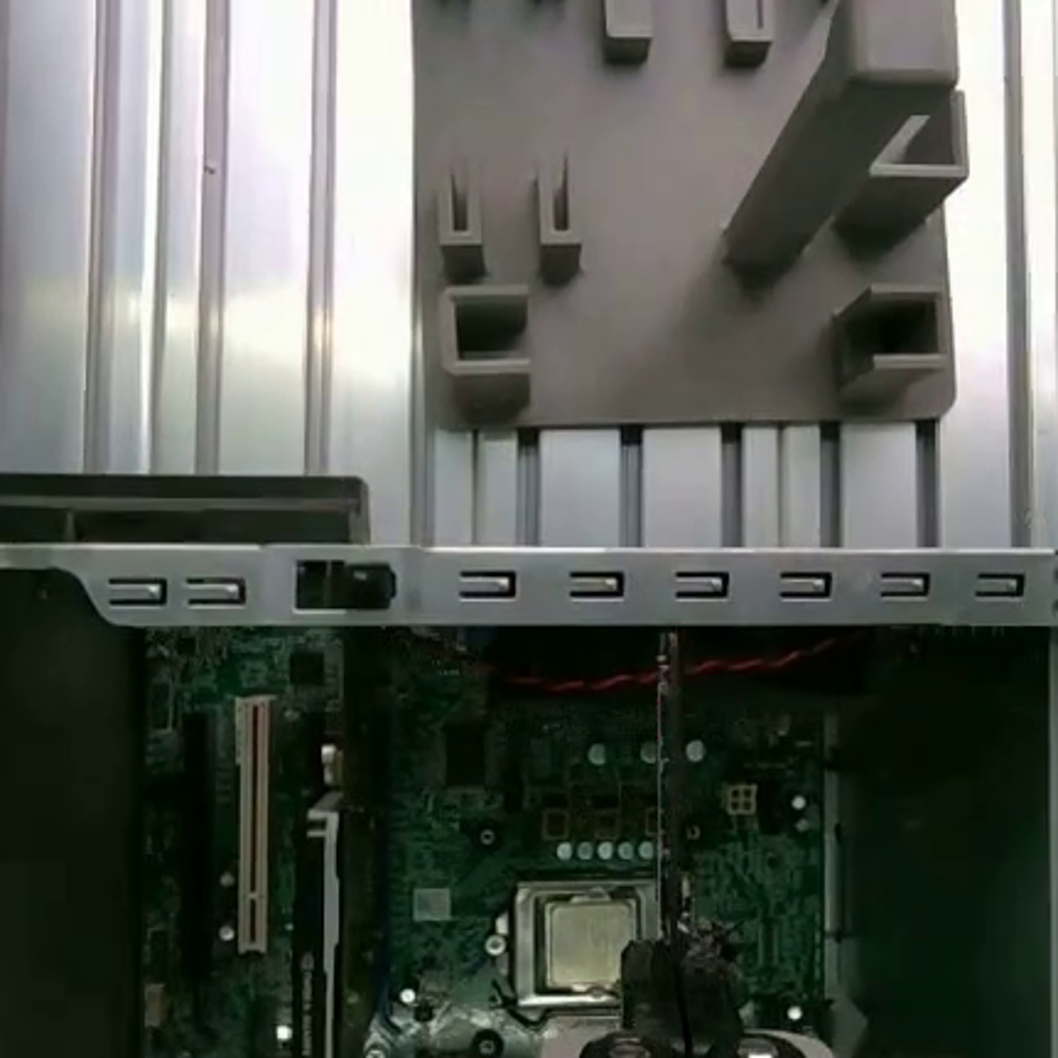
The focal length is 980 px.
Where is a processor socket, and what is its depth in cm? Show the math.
Pixel: (575, 924)
Endpoints: (585, 880), (585, 1007)
Size in the image = 1007 - 880 = 127 px
Physical size ≈ 4.6 cm
Depth = focal length × physical size / size in the image = 980 × 4.6 / 127 = 35.5 cm
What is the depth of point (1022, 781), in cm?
23.9
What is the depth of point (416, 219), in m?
0.366
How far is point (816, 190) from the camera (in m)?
0.314
